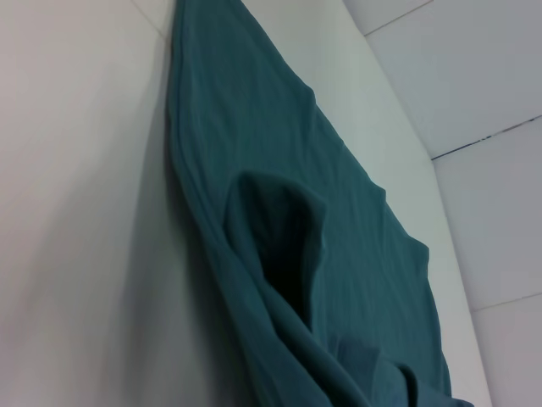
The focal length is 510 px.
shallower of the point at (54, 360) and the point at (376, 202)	The point at (54, 360)
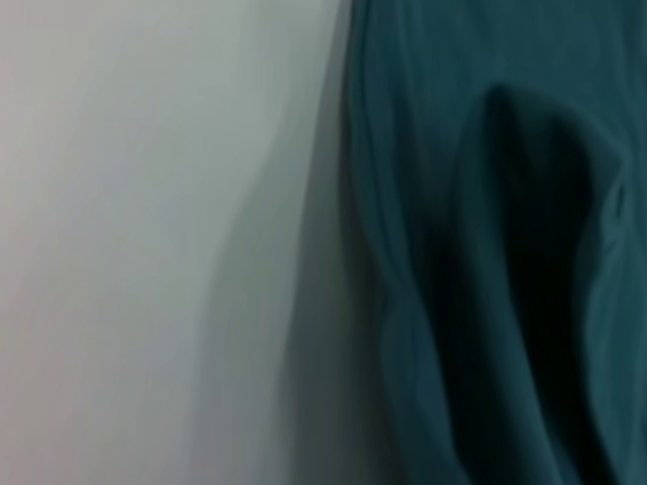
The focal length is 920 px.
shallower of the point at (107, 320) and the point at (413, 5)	The point at (107, 320)
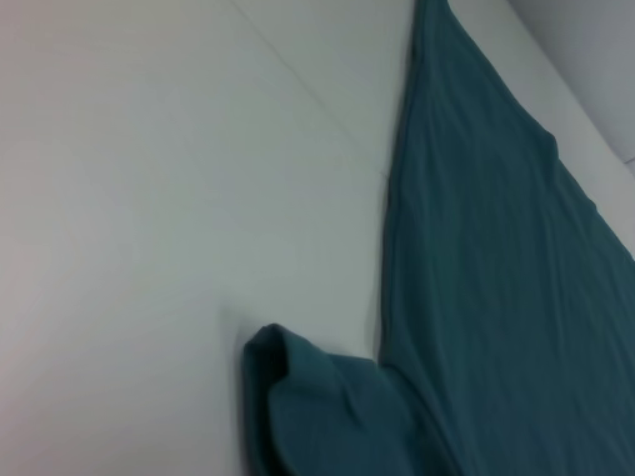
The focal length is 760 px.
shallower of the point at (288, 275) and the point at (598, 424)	The point at (288, 275)
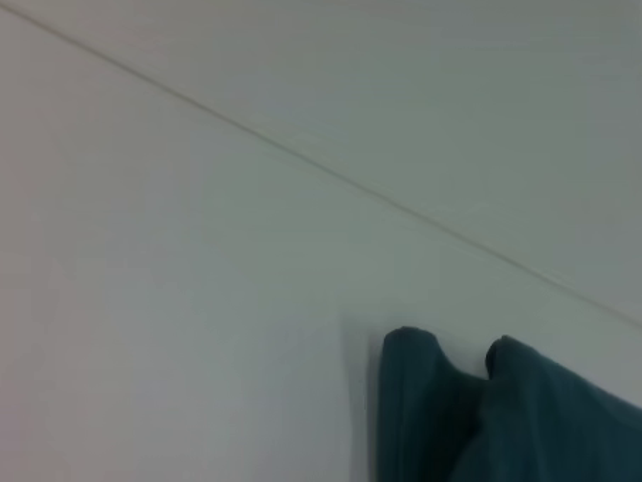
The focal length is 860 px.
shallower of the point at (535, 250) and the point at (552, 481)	The point at (552, 481)
